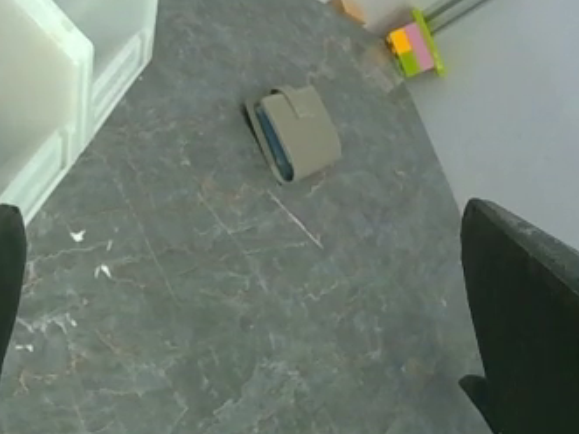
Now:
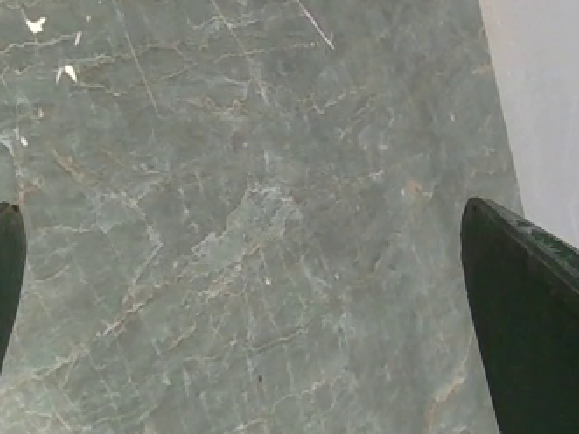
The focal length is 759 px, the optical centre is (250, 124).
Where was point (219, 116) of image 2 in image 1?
[227, 303]
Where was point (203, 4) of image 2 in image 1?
[206, 215]
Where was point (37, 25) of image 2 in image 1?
[79, 235]
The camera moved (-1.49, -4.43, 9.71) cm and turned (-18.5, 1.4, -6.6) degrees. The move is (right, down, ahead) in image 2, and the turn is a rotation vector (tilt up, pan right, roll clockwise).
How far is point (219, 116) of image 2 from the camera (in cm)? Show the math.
Same point in image 1: (227, 303)
Lens distortion: small
Without the rotation = (227, 303) rotated by (18.5, -1.4, 6.6) degrees = (203, 50)
Shift in y = 50 − 116 = -66 px
Pixels from centre = 50 − 124 = -74 px
Depth = (focal length × move down − pixels from centre × move ahead) ÷ shift = (759 × (-4.43) − (-74) × 9.71) ÷ (-66) = (-3362.37 − (-718.54)) ÷ (-66) = -2643.83 ÷ (-66) = 40.1 cm
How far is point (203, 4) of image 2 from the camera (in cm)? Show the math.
Same point in image 1: (206, 215)
Lens distortion: small
Without the rotation = (206, 215) rotated by (18.5, -1.4, 6.6) degrees = (190, -39)
Shift in y = -39 − 4 = -43 px
Pixels from centre = -39 − 124 = -163 px
Depth = (focal length × move down − pixels from centre × move ahead) ÷ shift = (759 × (-4.43) − (-163) × 9.71) ÷ (-43) = (-3362.37 − (-1582.73)) ÷ (-43) = -1779.64 ÷ (-43) = 41.4 cm
